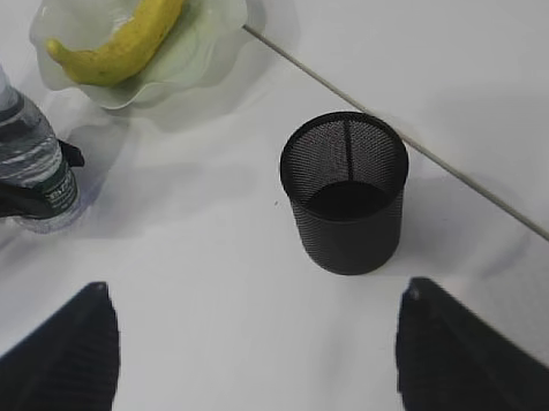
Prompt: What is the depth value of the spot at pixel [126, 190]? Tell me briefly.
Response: The depth is 51.4 cm.

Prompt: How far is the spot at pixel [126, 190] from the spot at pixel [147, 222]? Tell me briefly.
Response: 4.2 cm or so.

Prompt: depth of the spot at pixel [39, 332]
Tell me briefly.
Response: The depth is 9.5 cm.

